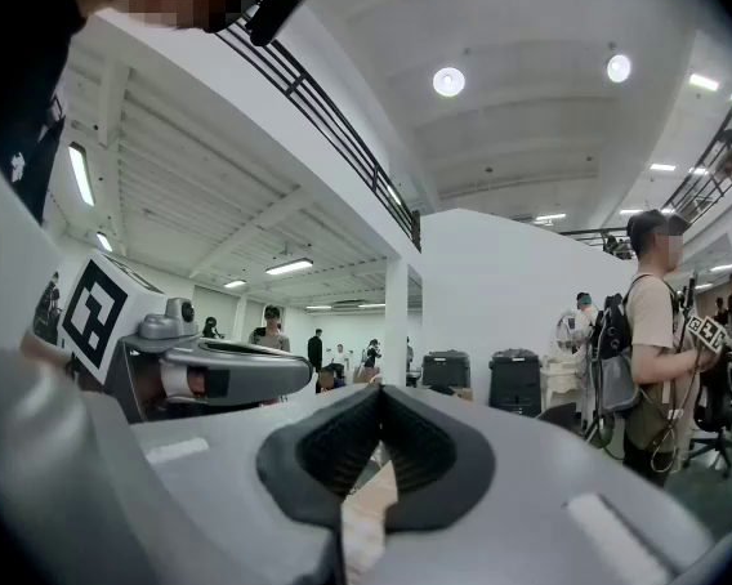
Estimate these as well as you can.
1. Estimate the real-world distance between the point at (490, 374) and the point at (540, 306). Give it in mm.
1244 mm
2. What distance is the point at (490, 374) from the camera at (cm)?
233.8 cm
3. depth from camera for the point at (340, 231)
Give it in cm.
249.5 cm
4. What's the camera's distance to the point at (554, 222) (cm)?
514.9 cm
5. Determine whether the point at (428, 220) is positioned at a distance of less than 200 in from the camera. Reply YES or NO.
YES
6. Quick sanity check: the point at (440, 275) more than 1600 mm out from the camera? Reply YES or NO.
YES
